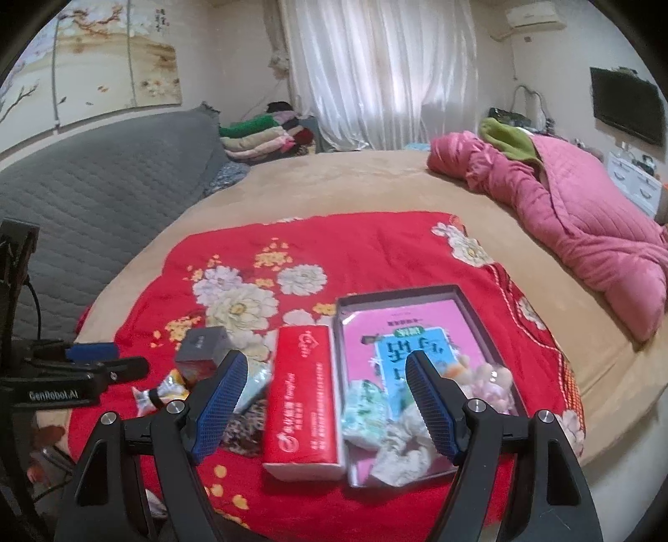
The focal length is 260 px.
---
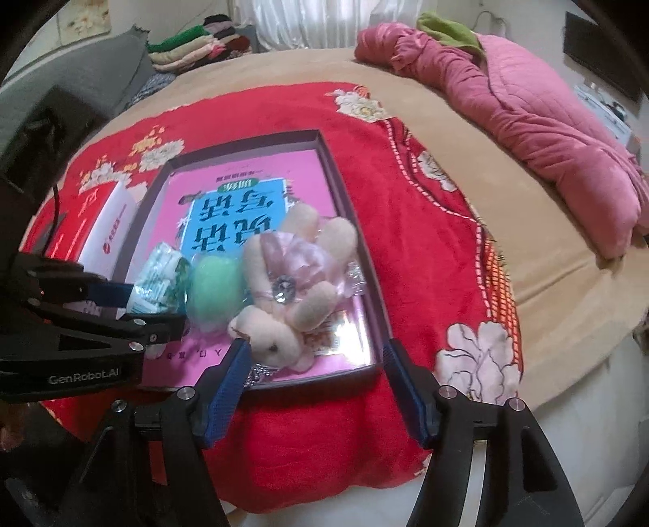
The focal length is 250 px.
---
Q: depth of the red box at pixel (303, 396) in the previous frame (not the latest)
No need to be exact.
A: 0.24 metres.
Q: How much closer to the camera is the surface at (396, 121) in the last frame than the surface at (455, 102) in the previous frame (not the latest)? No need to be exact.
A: 1.80 metres.
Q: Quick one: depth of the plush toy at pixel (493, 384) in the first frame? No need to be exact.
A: 0.23 metres.
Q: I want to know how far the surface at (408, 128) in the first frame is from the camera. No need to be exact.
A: 2.35 metres.
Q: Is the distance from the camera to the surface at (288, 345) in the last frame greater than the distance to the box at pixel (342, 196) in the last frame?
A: No.
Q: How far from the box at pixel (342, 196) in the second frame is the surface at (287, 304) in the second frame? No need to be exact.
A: 0.13 metres.
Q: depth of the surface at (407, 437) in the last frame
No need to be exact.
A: 0.14 metres.
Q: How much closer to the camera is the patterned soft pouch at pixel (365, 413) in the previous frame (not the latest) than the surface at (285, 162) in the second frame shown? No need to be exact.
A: 0.04 metres.
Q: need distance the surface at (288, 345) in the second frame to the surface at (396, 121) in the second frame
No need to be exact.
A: 0.37 metres.
